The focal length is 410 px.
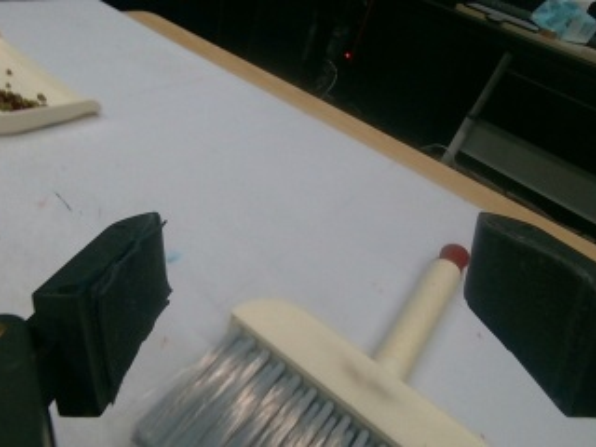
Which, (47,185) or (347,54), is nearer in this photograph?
(47,185)

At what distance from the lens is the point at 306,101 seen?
54.0cm

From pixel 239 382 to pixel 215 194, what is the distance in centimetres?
16.3

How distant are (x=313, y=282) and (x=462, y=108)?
4.989 feet

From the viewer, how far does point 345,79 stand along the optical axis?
1.988 meters

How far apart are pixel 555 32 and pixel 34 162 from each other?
1228 mm

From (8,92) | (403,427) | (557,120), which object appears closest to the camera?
(403,427)

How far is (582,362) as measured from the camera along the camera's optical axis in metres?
0.069

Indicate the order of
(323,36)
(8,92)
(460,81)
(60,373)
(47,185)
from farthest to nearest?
(323,36), (460,81), (8,92), (47,185), (60,373)

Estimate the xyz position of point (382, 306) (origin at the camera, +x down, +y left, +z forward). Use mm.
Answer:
(55, -56, 270)

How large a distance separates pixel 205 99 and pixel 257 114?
58 mm

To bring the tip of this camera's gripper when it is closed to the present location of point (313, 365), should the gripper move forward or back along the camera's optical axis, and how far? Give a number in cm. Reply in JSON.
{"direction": "forward", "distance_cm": 8.2}

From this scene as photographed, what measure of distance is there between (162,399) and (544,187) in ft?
5.445

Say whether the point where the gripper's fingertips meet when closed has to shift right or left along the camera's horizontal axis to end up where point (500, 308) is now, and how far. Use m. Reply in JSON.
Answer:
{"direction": "right", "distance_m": 0.038}

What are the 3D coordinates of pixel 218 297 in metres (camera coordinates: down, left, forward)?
(0.044, 0.047, 0.239)

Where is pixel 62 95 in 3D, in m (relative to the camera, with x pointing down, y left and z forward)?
(-0.117, 0.217, 0.363)

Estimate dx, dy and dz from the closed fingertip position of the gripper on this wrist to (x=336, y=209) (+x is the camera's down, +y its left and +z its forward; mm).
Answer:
(-18, -27, 226)

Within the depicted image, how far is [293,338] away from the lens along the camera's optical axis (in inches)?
8.01

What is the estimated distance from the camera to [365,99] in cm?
195.0

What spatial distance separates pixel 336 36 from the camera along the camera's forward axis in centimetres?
181.9

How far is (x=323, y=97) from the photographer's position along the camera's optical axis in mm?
1923

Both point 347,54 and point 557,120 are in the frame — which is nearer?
point 557,120

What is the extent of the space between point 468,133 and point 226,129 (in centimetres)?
137.7

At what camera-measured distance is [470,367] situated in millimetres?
250

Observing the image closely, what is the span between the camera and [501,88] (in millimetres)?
1444

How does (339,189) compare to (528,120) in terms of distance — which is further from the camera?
(528,120)

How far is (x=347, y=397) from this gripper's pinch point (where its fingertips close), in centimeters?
10.6
